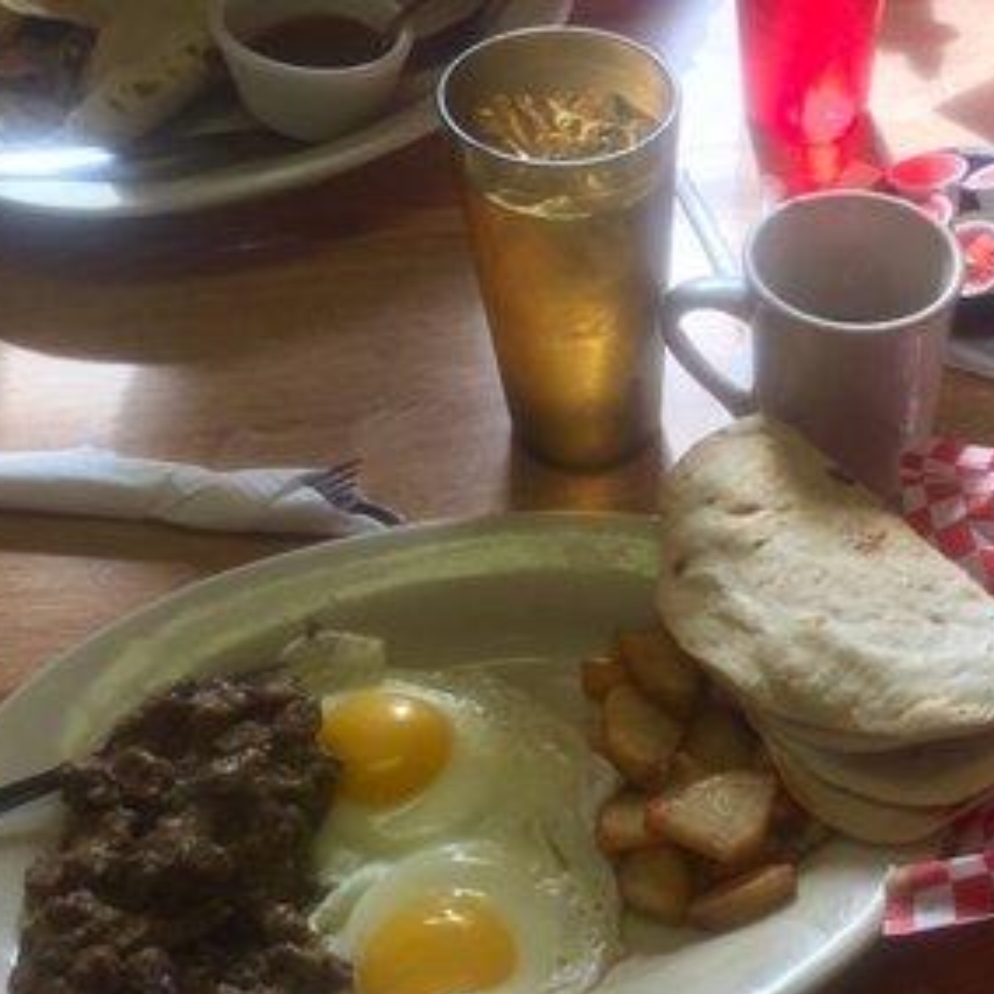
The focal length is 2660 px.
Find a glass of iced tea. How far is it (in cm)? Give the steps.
Location: (568, 229)
Endpoints: (551, 29), (589, 467)
Size in the image = √((589 - 551)² + (467 - 29)²) = 440 px
True size ≈ 13.2 cm
Distance = focal length × true size / size in the image = 2660 × 13.2 / 440 = 79.8 cm
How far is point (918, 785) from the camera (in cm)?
72.3
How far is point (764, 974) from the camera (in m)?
0.701
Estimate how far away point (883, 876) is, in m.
0.717
